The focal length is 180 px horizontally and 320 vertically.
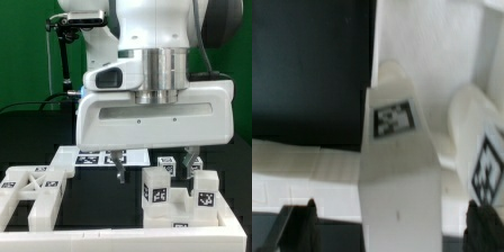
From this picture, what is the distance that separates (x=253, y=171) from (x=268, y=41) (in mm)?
63

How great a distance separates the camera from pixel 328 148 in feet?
0.565

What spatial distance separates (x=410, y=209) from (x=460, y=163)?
82mm

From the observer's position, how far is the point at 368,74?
0.512 feet

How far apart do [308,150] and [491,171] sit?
0.487 feet

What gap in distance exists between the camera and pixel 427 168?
0.071 metres

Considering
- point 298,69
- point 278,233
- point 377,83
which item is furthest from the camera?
point 298,69

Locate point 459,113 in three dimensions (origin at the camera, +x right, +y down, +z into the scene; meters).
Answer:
(0.065, -0.005, 0.146)

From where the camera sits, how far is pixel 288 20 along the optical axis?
0.145m

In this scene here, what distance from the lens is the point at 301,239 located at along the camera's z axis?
0.070m

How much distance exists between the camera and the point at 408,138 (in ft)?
0.280

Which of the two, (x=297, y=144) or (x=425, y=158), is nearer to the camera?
(x=425, y=158)

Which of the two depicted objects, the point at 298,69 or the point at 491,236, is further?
the point at 298,69

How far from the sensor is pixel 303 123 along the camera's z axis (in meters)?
0.166

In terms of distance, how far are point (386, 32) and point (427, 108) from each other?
0.178ft

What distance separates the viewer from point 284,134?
0.553 feet

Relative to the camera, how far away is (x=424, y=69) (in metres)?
0.154

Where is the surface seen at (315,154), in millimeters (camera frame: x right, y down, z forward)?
(-60, 16, 167)

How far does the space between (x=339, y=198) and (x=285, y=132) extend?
0.212 ft

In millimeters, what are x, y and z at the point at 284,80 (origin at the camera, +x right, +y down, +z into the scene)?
(-84, -22, 157)

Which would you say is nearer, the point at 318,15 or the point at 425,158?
the point at 425,158

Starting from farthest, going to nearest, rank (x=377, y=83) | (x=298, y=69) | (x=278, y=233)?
(x=298, y=69), (x=377, y=83), (x=278, y=233)
